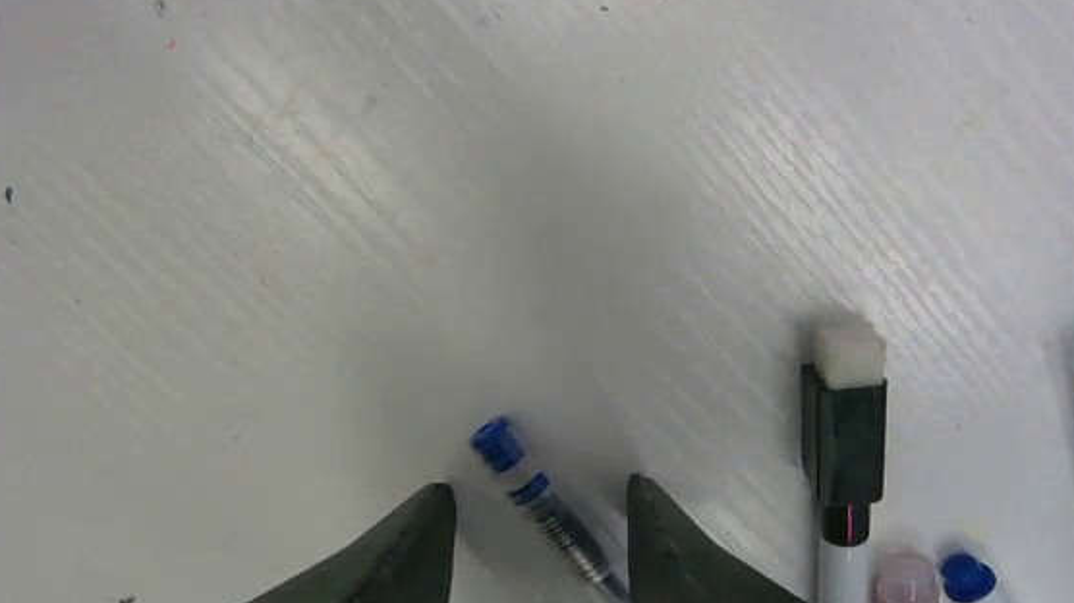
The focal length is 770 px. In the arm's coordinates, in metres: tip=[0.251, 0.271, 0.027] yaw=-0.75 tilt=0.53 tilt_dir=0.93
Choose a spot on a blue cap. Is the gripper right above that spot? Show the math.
Blue cap: pixel (495, 441)
Spot straight below the gripper: (539, 493)
Offset right in the picture ~ -0.008 m
Offset up in the picture ~ 0.012 m
Picture right, in the arm's axes = (cos(yaw), sin(yaw)) = (cos(-0.75), sin(-0.75)) = (0.732, -0.682)
Picture up, in the arm's axes = (-sin(yaw), cos(yaw)) = (0.682, 0.732)
Move = offset right * picture right + offset up * picture up = -0.008 * (0.732, -0.682) + 0.012 * (0.682, 0.732) = (0.002, 0.014) m
New position = tip + move = (0.251, 0.271) + (0.002, 0.014) = (0.253, 0.285) m
Distance to move = sqrt(0.002**2 + 0.014**2) = 0.014 m
Lined up (within 0.02 m)? 0.014 < 0.02, so yes
